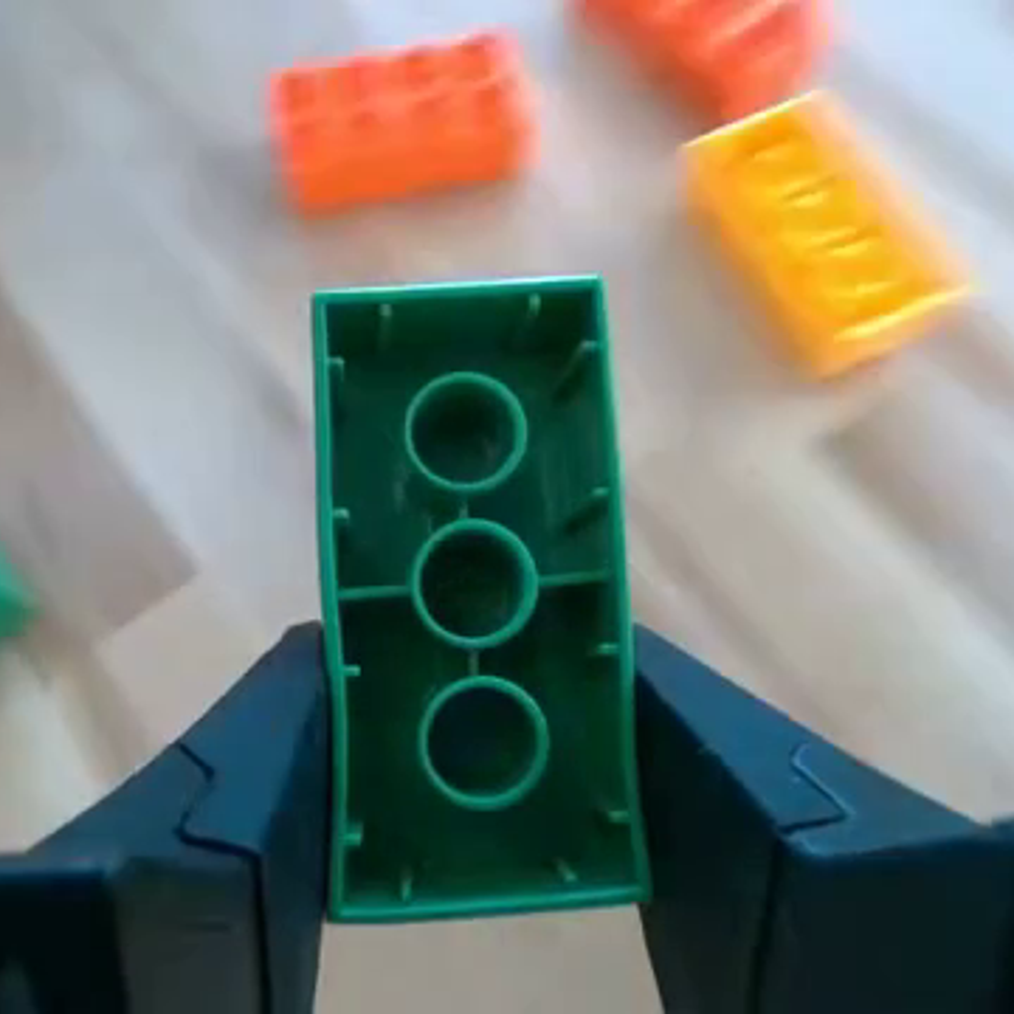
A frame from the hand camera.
**Hey, which is nearer the camera, the studded red-orange block at [401, 122] or the green block at [468, 491]?**
The green block

**Give me the longest visible dimension of the studded red-orange block at [401, 122].**
Roughly 65 mm

**Does a 20 mm opening suffice to grasp the studded red-orange block at [401, 122] across its width? Answer yes or no.**
No

